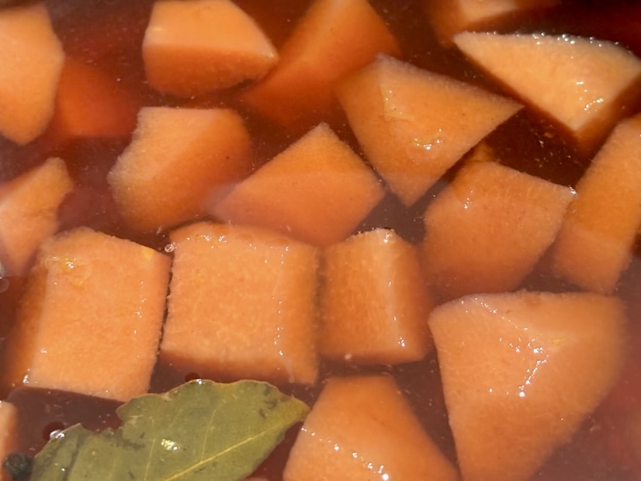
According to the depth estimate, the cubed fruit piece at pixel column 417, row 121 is 19.3 cm from the camera.
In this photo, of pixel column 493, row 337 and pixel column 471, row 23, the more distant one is pixel column 471, row 23.
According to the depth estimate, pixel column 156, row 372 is 18.4 cm from the camera.
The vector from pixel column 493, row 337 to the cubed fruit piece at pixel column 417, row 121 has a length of 4.1 cm.
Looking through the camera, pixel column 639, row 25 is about 20.4 cm away.
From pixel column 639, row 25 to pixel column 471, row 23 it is 3.1 cm.
